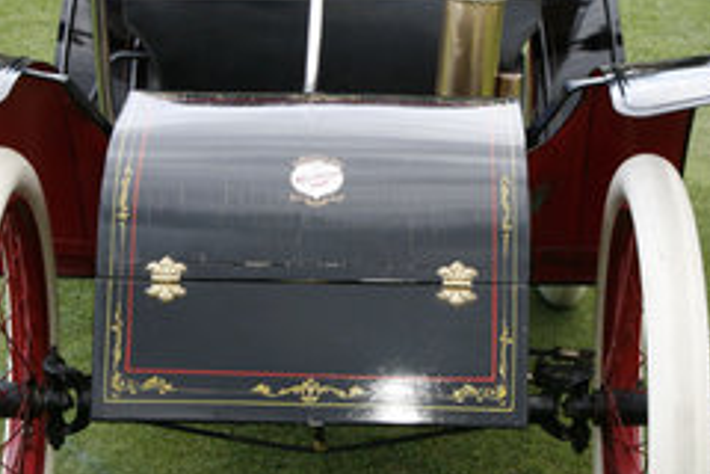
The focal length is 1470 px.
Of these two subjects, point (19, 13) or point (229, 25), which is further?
point (19, 13)

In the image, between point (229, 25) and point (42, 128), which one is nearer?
point (42, 128)

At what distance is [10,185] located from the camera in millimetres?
2557

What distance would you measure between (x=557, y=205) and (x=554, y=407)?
1.69 feet

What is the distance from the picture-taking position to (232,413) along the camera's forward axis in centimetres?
246

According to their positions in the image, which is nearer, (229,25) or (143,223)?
(143,223)

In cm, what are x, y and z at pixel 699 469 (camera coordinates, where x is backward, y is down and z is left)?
(-225, 35, -53)

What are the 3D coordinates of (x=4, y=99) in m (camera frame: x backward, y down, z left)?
(-2.67, -0.25, 0.64)

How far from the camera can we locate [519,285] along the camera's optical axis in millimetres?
2513

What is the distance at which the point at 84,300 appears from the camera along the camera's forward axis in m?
4.08

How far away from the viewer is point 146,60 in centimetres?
369

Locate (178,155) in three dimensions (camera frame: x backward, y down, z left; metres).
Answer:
(-2.63, -0.15, 0.31)

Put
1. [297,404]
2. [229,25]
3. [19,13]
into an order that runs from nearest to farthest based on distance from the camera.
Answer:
[297,404]
[229,25]
[19,13]

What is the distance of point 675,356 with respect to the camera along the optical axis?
2281 millimetres

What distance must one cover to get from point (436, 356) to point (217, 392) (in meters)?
0.37

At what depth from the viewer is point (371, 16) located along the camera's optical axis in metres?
3.42

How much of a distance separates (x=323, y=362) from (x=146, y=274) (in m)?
0.34

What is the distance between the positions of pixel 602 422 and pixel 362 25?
1201 millimetres

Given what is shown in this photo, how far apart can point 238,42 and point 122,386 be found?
1.22 metres

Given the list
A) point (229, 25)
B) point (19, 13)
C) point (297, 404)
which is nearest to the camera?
point (297, 404)

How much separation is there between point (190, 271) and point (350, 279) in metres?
0.27

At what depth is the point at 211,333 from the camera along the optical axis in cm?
249

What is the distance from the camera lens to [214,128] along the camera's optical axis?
2.70 metres
